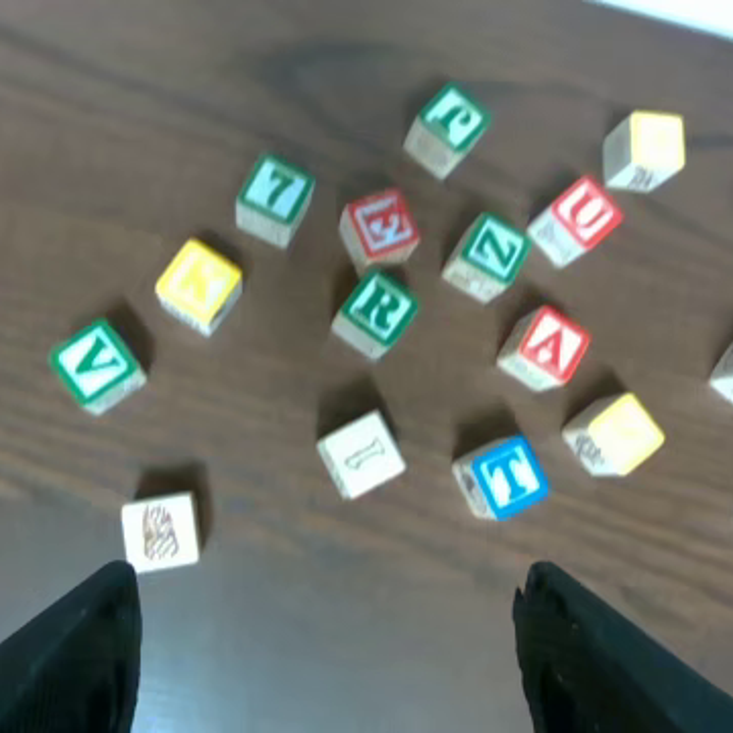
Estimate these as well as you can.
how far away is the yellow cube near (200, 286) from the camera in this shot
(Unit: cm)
Somewhere near 30.9cm.

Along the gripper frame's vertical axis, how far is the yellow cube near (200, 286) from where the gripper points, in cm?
For the arm to point straight at the yellow cube near (200, 286), its up/down shift in the gripper frame is 3.0cm down.

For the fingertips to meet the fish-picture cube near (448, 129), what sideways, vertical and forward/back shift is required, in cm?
6.4cm right, 3.3cm up and 28.8cm forward to get there.

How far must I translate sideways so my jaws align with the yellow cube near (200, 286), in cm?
5.7cm left, more or less.

